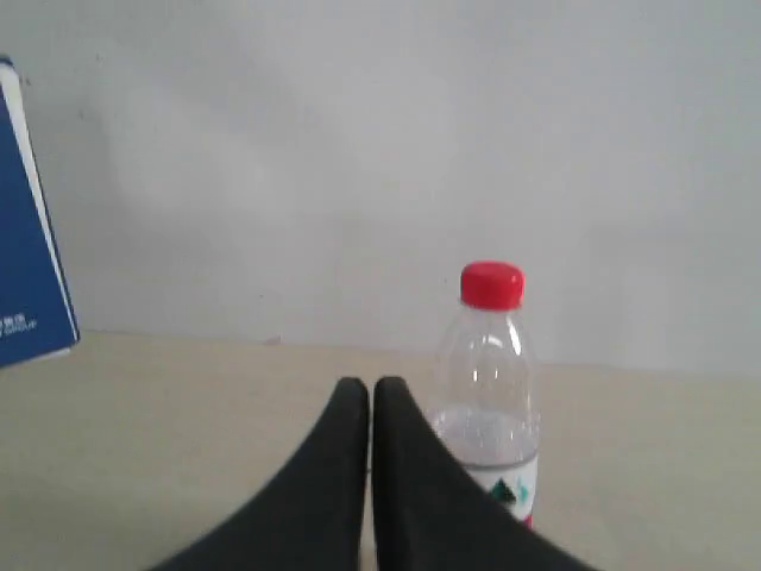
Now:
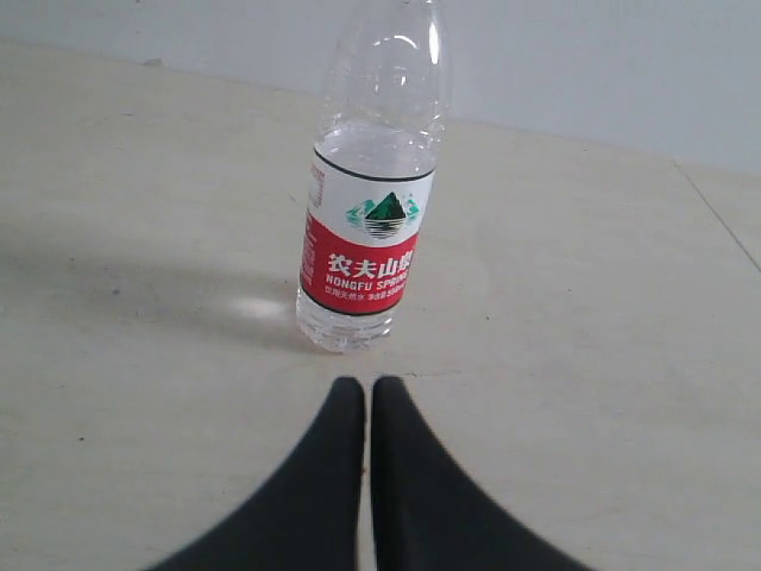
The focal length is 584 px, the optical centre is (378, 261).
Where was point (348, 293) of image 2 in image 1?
out of view
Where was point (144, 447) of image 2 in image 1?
out of view
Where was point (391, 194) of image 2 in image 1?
[501, 479]
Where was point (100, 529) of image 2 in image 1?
out of view
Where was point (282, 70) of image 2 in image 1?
[383, 335]
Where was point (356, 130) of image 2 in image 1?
[461, 420]
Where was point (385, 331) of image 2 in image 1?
out of view
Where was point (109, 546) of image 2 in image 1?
out of view
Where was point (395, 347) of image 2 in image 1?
out of view
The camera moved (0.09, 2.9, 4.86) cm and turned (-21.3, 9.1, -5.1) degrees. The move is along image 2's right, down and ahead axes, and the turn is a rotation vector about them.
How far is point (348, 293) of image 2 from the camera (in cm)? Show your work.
Same point in image 1: out of view, so can't triangulate
Estimated depth ≈ 32.6 cm
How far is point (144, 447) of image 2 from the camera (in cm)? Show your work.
Same point in image 1: out of view, so can't triangulate
Estimated depth ≈ 28.9 cm
